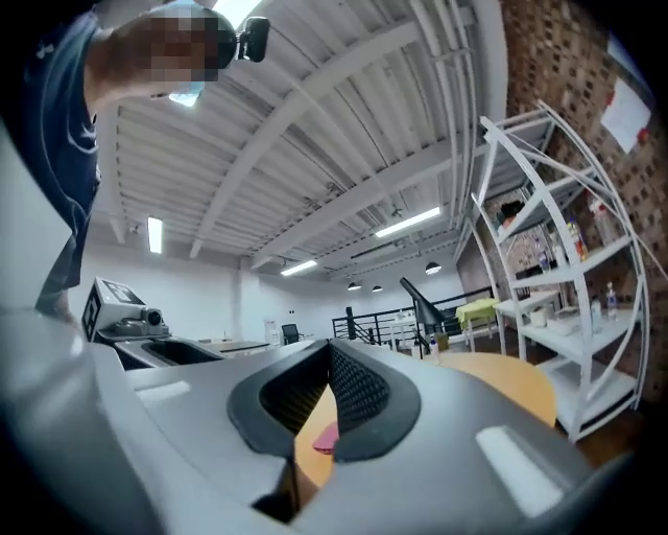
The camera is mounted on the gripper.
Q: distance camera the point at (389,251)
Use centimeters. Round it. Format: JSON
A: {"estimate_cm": 427}
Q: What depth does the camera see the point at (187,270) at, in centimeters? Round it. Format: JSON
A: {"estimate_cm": 270}
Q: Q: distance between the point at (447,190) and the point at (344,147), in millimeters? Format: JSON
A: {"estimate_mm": 2236}
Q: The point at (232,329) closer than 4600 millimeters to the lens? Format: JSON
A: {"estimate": true}
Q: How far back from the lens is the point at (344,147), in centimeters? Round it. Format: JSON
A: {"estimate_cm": 171}
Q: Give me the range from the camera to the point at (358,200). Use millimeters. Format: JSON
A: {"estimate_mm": 2231}
